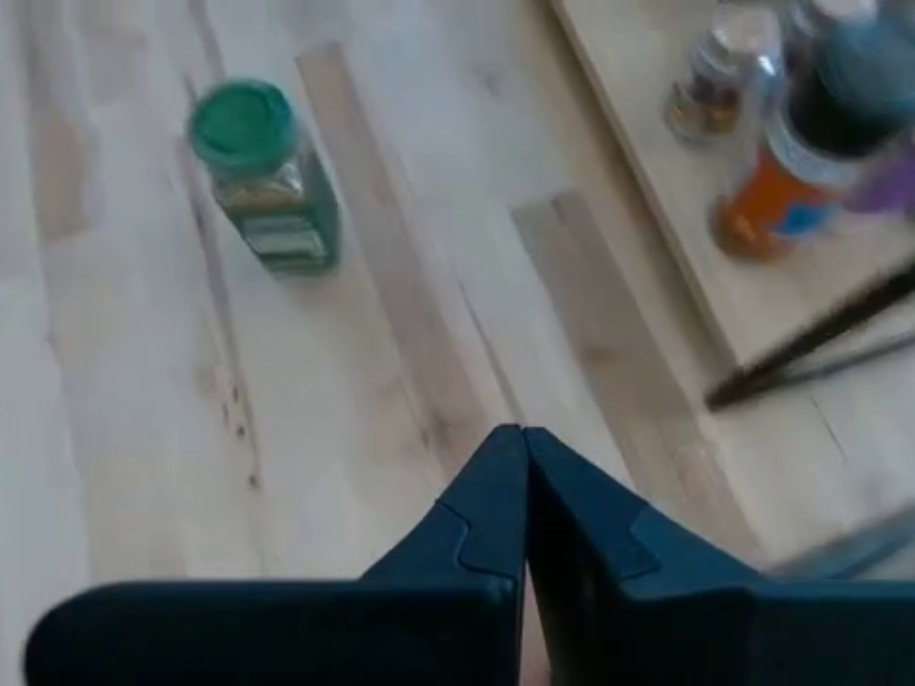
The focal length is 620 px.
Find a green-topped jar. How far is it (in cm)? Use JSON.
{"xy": [252, 145], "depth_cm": 25.0}
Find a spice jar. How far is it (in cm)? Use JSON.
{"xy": [870, 88], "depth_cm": 19.8}
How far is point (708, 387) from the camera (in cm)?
32.1
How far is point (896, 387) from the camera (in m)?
0.32
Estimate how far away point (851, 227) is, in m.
0.29
